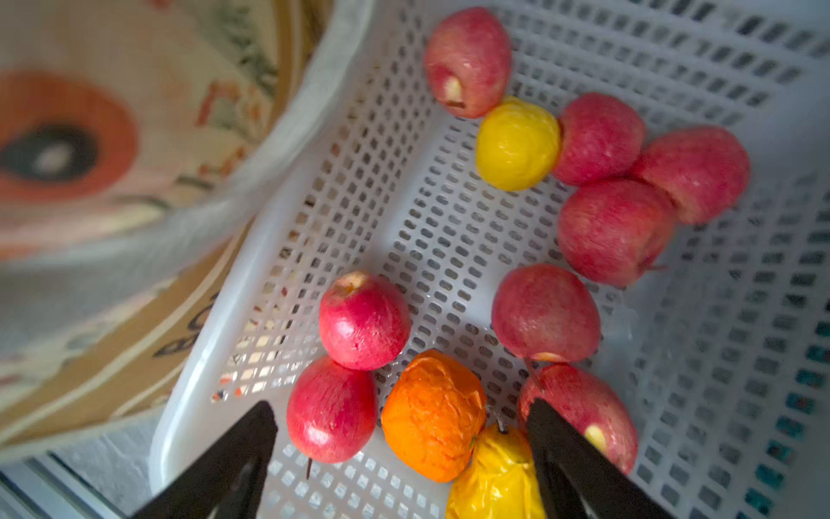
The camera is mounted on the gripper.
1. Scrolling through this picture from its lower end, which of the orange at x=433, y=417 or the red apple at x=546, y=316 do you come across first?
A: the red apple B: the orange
B
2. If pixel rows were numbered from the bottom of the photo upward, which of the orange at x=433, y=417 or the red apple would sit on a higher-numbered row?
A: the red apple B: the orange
A
